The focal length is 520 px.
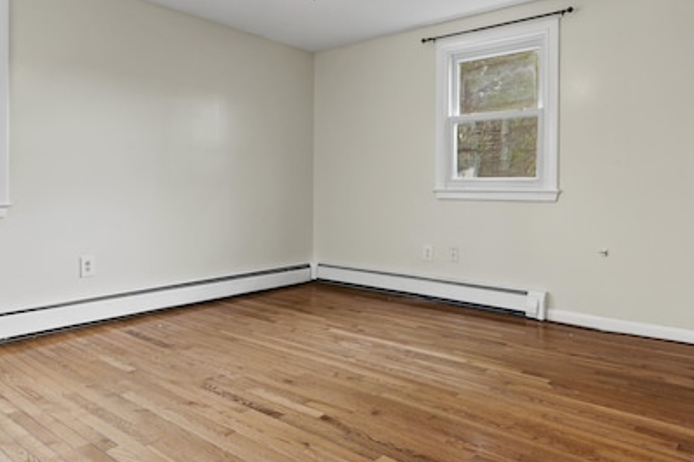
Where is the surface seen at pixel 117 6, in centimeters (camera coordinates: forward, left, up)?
(363, 170, 167)

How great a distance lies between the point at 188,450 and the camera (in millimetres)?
1990

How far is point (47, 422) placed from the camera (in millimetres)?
2163

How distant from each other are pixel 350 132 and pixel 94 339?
2961 mm

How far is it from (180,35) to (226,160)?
1.13 m

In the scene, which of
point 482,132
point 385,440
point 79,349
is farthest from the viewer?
point 482,132

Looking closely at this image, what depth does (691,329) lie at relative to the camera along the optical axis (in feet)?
11.4

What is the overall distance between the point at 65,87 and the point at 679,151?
4077 mm

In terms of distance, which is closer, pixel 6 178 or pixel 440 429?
pixel 440 429

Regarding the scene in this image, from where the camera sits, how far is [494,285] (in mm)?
4280

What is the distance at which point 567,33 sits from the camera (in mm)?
3796

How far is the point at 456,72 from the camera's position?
14.7 feet

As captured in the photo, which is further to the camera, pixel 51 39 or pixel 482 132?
pixel 482 132

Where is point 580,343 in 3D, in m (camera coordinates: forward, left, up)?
(3.49, -1.47, -0.70)

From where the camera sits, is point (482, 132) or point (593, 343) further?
point (482, 132)

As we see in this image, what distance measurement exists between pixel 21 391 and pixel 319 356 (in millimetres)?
1521

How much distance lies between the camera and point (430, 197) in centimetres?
461

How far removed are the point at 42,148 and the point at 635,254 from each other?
4022 millimetres

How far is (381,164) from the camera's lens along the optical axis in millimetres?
4913

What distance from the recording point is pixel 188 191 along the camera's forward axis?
4266mm

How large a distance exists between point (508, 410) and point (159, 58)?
3.43m

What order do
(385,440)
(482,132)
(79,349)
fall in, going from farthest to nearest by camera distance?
(482,132) → (79,349) → (385,440)

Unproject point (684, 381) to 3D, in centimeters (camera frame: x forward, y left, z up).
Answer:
(283, -171, -75)
